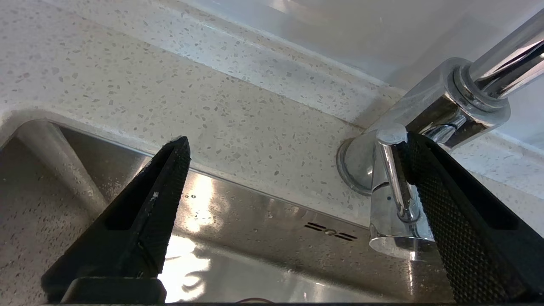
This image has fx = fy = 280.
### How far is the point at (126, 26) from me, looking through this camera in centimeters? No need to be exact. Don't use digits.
twenty-one centimetres

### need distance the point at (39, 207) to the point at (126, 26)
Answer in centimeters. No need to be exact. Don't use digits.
eighteen centimetres

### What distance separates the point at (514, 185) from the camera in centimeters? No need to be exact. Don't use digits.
twenty-eight centimetres

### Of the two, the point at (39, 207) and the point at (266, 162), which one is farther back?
the point at (39, 207)

